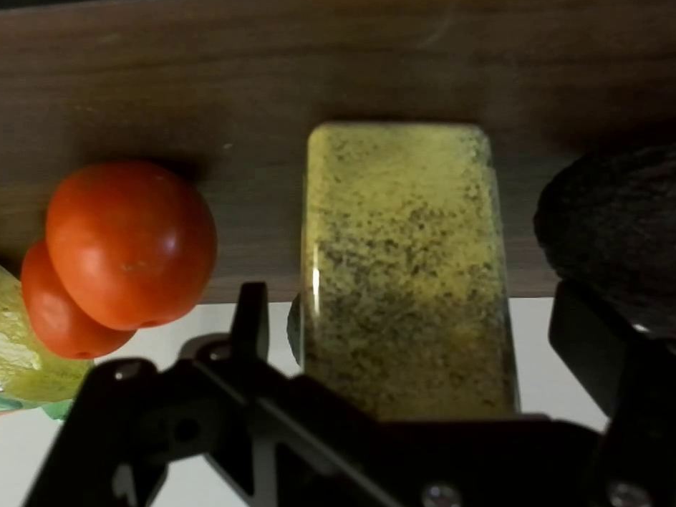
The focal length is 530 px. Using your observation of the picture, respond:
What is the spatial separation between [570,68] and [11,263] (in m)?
0.296

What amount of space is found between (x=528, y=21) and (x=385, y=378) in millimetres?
94

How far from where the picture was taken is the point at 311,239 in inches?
5.92

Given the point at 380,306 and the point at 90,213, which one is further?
the point at 90,213

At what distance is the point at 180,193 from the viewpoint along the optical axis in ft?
0.591

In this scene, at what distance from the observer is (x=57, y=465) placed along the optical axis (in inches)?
3.16

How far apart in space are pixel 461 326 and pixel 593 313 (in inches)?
1.33

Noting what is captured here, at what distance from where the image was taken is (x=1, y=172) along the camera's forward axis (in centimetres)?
19.2

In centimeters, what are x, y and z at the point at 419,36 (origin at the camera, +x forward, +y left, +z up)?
(12.9, -2.0, 5.3)

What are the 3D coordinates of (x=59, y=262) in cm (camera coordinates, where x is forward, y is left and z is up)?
(17.3, 9.4, -0.3)

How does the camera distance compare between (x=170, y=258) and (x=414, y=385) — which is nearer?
(x=414, y=385)

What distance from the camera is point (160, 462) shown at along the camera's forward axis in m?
0.110

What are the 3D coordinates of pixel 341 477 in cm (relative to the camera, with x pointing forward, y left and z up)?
(7.8, 0.0, -3.3)

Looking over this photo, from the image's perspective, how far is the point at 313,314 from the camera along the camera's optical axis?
14.6 centimetres

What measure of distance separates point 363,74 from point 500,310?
0.246 ft

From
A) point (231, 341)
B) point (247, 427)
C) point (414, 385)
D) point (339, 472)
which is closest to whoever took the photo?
point (339, 472)

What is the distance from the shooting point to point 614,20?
4.91 inches

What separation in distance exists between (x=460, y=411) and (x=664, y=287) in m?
0.068

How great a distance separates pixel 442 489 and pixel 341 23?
0.102 metres

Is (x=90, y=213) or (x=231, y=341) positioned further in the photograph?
(x=90, y=213)

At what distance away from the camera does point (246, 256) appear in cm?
29.1

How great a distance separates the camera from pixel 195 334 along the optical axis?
1.629ft

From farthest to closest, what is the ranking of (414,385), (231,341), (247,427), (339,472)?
(414,385) > (231,341) > (247,427) > (339,472)
